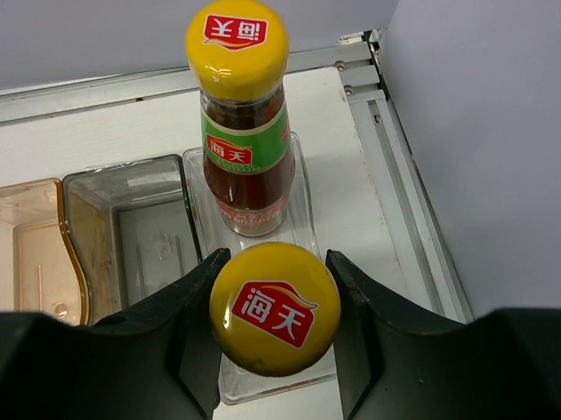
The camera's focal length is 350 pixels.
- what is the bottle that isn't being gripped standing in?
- a clear plastic tray
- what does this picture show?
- a gripper holding a yellow-capped bottle near a second similar bottle, with some empty plastic containers beside them.
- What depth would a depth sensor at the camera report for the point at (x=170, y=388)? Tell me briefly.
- Looks like 7.1 cm.
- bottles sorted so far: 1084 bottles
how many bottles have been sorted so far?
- 1084 bottles have been sorted so far.
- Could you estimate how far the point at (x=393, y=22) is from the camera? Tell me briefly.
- 33.5 cm or so.
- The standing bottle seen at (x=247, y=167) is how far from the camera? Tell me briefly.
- Around 15.5 cm.
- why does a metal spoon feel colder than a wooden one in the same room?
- metal conducts heat away from your hand faster than wood does.
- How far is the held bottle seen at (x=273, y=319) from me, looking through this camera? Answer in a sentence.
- Its depth is about 8.5 cm.
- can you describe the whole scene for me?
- a black gripper is closed around a bottle with a yellow cap, seen from above. another yellow-capped bottle with a green and red label stands behind it in a clear tray. there are empty clear and orange-tinted containers to the left, on a white surface with metal rails around it and grey panels beyond.
